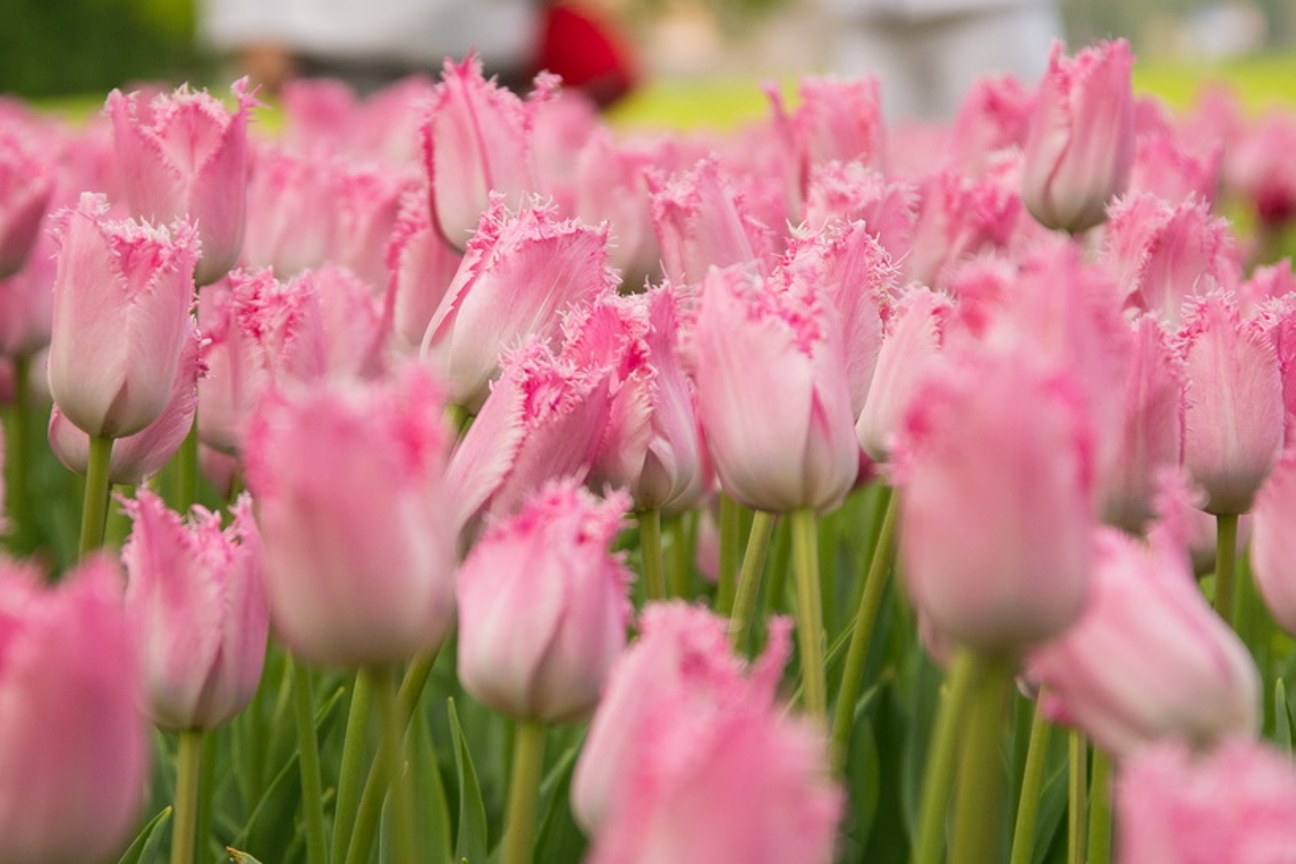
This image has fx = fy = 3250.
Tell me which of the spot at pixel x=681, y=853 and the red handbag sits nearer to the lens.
spot at pixel x=681, y=853

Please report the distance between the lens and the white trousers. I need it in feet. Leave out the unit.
16.1

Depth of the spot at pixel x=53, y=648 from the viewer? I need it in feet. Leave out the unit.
6.5

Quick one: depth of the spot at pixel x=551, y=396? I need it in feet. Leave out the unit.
7.1

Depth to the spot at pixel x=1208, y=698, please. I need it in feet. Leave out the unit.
6.6

